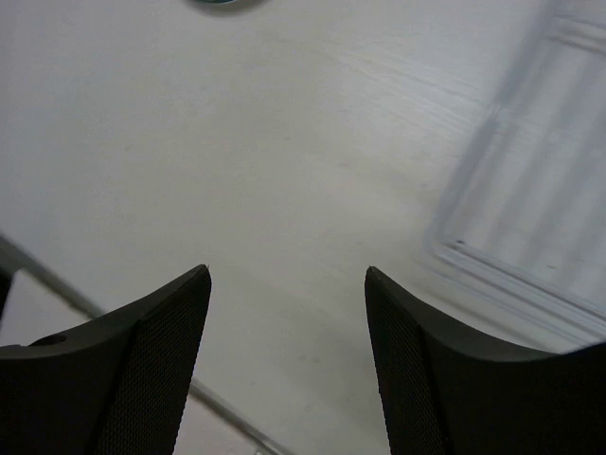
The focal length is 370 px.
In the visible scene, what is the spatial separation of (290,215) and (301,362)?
6.13 inches

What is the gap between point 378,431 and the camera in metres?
0.371

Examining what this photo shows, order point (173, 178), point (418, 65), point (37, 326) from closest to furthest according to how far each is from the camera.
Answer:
point (418, 65)
point (173, 178)
point (37, 326)

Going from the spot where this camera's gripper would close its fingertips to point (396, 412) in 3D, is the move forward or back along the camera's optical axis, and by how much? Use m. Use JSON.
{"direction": "back", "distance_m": 0.050}

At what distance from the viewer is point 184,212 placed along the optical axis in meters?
0.427

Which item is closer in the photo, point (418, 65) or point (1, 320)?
point (418, 65)

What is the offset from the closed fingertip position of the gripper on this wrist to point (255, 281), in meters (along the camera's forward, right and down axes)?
(0.254, -0.046, 0.035)

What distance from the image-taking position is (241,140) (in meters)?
0.398

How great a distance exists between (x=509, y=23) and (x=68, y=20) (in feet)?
1.652

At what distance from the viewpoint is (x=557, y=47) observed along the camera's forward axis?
11.93 inches

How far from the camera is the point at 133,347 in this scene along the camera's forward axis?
82 millimetres

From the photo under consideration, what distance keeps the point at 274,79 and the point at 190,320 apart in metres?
0.320

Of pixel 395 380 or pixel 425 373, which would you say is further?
pixel 395 380

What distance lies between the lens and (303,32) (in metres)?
0.369

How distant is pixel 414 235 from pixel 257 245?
163mm

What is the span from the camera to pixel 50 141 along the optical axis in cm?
48.6

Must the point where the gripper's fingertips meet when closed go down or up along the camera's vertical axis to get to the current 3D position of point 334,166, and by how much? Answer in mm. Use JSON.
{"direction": "up", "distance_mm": 83}

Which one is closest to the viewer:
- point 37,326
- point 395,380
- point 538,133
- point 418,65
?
point 395,380

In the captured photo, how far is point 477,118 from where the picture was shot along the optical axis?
1.066 ft

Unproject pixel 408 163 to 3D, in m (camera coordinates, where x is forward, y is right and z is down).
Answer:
(0.346, 0.098, -0.065)

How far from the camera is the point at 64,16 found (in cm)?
46.5

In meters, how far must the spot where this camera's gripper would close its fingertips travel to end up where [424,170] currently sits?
0.238

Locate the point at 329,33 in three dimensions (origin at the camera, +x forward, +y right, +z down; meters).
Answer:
(0.361, 0.025, -0.196)

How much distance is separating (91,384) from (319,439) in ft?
1.256

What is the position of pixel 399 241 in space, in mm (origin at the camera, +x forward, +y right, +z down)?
(353, 91, 8)

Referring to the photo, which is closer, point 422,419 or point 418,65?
point 422,419

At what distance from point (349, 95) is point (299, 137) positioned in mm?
64
